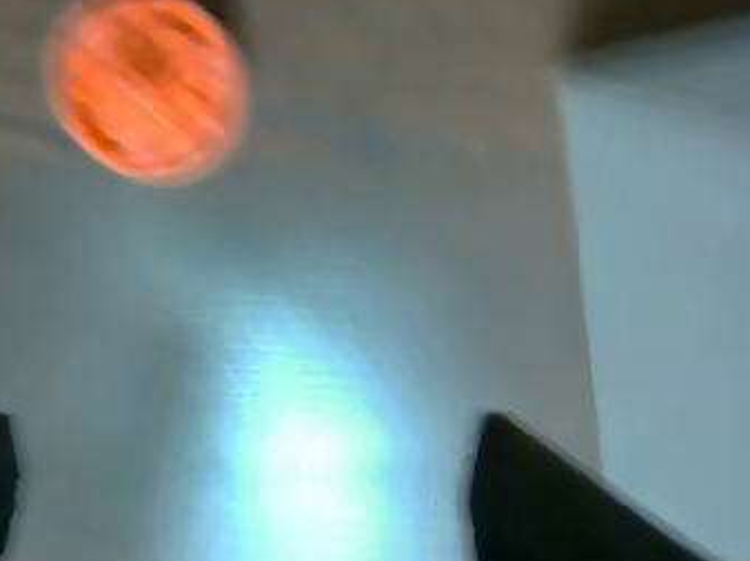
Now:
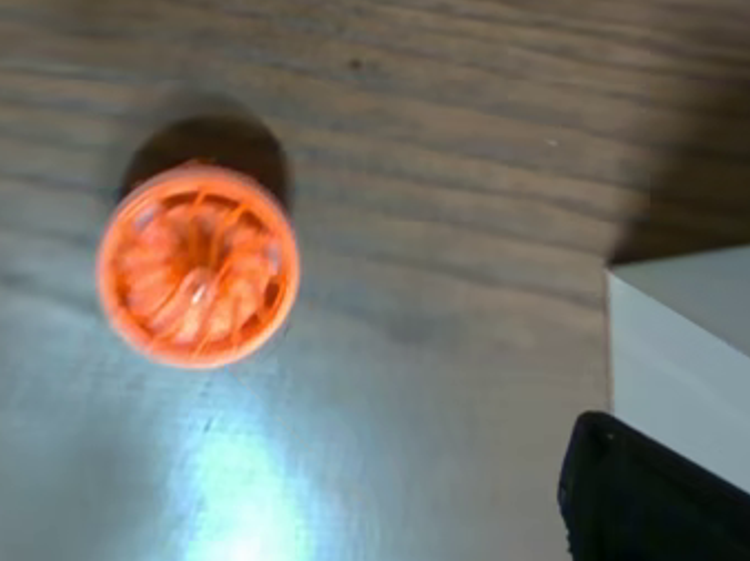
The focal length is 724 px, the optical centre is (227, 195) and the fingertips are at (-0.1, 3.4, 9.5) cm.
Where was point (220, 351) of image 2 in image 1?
[179, 165]
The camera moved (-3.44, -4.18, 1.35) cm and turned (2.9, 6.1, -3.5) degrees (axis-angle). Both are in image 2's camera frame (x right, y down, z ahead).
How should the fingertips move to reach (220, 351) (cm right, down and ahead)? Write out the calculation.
Same point in image 1: (179, 165)
Lens distortion: small
With the camera's turn undone = (179, 165) rotated by (-2.9, -6.1, 3.5) degrees = (102, 196)
Shift in y = 196 − 351 = -155 px
Pixels from centre = 196 − 195 = 1 px
Depth = (focal length × move down − pixels from centre × move ahead) / shift = (724 × (-4.18) − 1 × 1.35) / (-155) = (-3026.32 − 1.35) / (-155) = -3027.67 / (-155) = 19.5 cm
Right of the camera = (x − centre x) × depth / focal length = (220 − 227) × 19.5 / 724 = -0.2 cm
Down from the camera = (y − centre y) × depth / focal length = (351 − 195) × 19.5 / 724 = 4.2 cm
Offset = (right, down, depth) − fingertips = (-0.2, 4.2, 19.5) − (-0.1, 3.4, 9.5) = (-0.1, 0.8, 10.0) cm
Between the fingers? no
